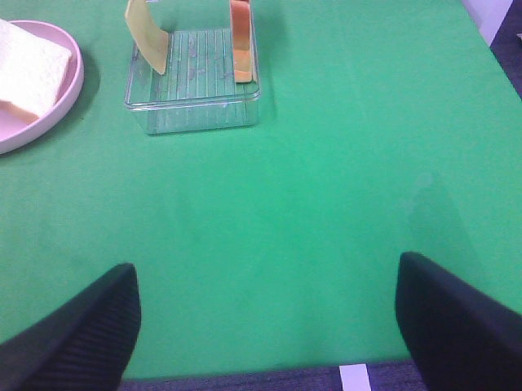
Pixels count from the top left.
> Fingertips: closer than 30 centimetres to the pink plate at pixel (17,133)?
no
